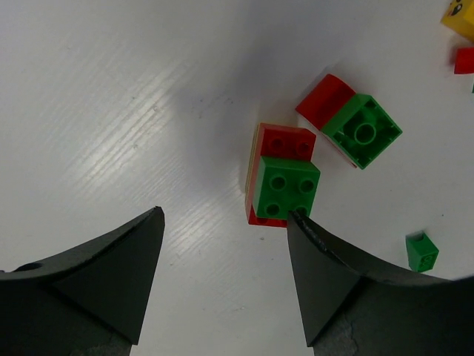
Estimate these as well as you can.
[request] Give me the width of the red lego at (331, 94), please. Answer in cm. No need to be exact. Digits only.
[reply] 3
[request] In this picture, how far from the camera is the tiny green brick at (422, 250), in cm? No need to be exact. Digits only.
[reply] 24
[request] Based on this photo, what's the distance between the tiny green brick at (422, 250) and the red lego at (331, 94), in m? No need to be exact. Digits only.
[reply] 0.15
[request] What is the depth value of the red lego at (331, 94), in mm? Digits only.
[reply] 182
